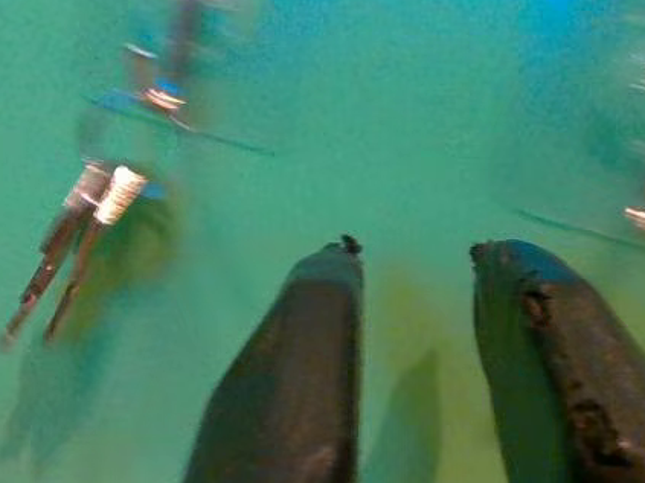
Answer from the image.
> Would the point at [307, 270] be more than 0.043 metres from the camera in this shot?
yes
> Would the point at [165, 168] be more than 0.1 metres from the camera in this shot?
yes
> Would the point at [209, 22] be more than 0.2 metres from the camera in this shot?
no
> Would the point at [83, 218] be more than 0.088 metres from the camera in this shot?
yes
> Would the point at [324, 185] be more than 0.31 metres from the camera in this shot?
no
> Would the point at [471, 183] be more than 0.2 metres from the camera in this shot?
no
